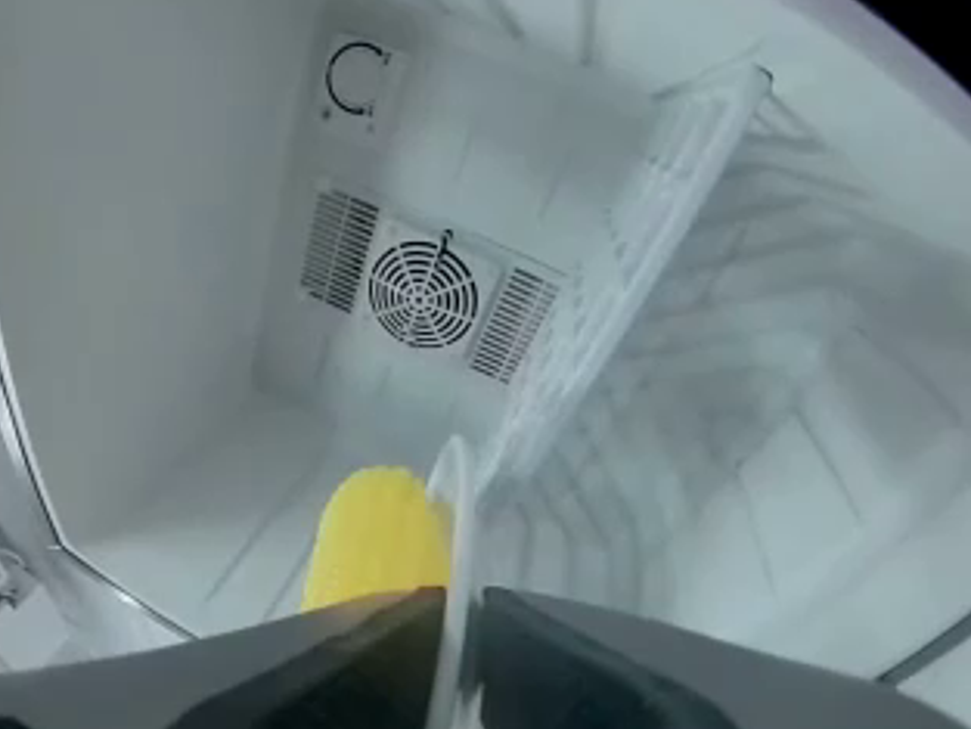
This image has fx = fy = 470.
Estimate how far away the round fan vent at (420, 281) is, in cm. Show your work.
Actual size: about 7.8 cm
Edges: (416, 244), (430, 349)
Size in pixels = sqrt((430 - 416)^2 + (349 - 244)^2) = 106 px
Depth = focal length * actual size / size in pixels = 470 * 7.8 / 106 = 34.6 cm
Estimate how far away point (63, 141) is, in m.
0.150
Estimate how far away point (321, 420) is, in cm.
42.3
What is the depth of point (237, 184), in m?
0.281
